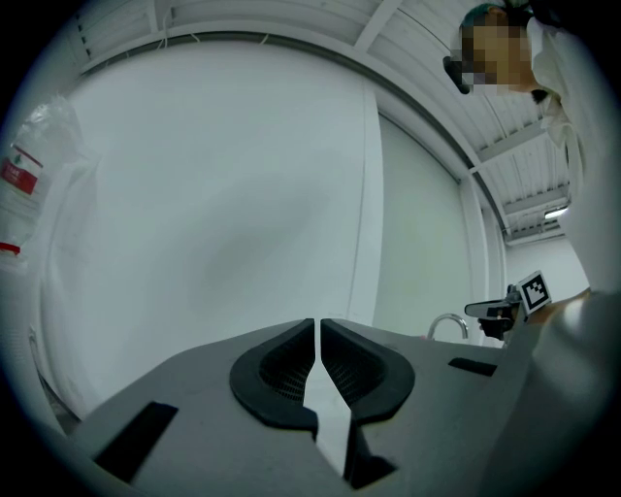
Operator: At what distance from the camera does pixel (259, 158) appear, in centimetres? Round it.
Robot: About 36 cm.
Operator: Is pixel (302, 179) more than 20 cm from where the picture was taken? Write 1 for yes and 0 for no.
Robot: 1
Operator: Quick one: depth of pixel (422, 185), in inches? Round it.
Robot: About 37 in.
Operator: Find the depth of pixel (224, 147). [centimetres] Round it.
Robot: About 33 cm.
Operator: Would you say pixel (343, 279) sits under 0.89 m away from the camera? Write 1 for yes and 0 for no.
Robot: 1
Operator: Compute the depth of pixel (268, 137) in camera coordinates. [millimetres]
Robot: About 382 mm.
